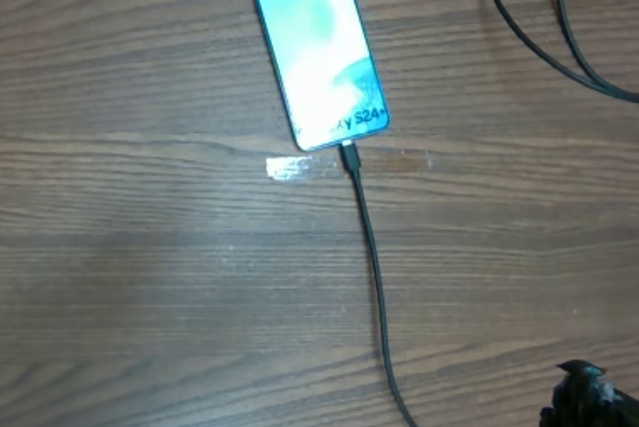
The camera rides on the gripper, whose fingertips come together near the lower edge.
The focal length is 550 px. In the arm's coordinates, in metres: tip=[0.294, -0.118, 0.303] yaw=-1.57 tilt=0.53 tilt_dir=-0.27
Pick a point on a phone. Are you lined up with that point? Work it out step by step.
Phone: at (307, 7)
Spot straight below the gripper: (185, 279)
Gap right in the image ≈ 0.087 m
Gap up in the image ≈ 0.205 m
Image right, in the arm's axes = (cos(yaw), sin(yaw)) = (cos(-1.57), sin(-1.57)) = (0.001, -1.000)
Image up, in the arm's axes = (-sin(yaw), cos(yaw)) = (1.000, 0.001)
Move = gap right × image right + gap up × image up = 0.087 × (0.001, -1.000) + 0.205 × (1.000, 0.001) = (0.205, -0.087) m
New position = tip + move = (0.294, -0.118) + (0.205, -0.087) = (0.499, -0.205) m
Length of the move = √(0.205² + (-0.087)²) = 0.223 m
Lined up (within 0.02 m)? 0.223 ≥ 0.02, so no
